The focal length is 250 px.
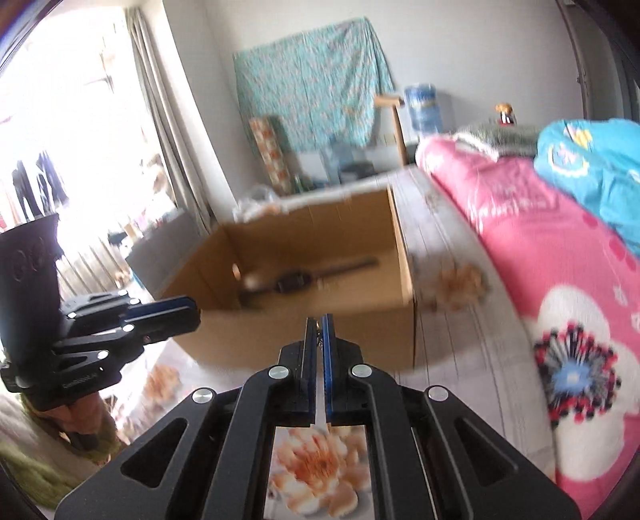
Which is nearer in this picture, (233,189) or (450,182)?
(450,182)

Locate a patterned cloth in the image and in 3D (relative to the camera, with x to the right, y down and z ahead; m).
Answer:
[312, 76], at (-0.038, -1.575, 1.624)

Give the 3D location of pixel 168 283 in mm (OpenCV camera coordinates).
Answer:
(-205, 27, 295)

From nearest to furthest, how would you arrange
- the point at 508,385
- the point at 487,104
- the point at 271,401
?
the point at 271,401
the point at 508,385
the point at 487,104

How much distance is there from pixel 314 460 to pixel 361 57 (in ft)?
7.464

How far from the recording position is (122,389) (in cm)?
29.3

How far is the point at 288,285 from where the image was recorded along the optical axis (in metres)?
0.379

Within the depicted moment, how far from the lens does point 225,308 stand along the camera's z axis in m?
0.400

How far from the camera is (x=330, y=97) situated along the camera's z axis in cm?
171.9

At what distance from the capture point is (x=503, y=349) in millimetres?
181

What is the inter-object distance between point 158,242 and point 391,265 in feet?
5.185

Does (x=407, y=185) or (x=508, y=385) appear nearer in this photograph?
(x=508, y=385)

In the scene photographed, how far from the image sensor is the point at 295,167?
7.165ft

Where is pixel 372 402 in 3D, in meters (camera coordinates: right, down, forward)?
(0.016, 0.041, 0.063)

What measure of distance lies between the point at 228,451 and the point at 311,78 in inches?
88.94

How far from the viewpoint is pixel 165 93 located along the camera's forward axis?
1276 millimetres

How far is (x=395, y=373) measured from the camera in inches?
8.89

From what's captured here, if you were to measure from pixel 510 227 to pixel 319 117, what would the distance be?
1.995m
